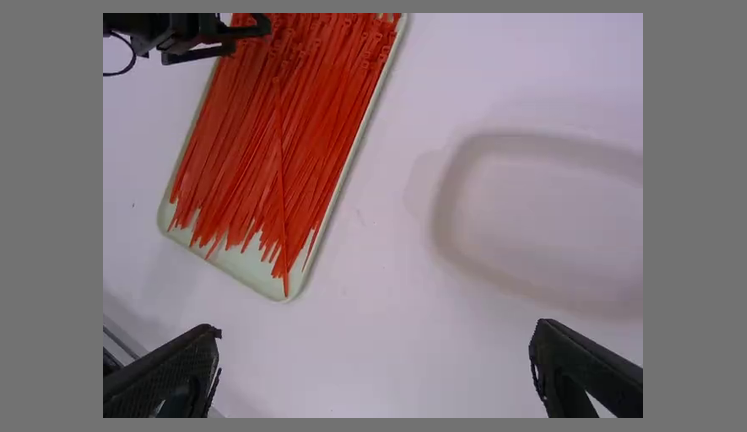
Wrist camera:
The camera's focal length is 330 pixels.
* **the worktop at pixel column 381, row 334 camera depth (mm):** 337
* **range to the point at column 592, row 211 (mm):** 280
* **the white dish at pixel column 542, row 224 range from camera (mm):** 294
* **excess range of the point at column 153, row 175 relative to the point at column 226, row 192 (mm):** 69
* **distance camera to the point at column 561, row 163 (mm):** 292
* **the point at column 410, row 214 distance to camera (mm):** 343
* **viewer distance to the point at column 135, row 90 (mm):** 539
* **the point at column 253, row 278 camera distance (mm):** 402
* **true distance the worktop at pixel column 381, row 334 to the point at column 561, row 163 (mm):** 235
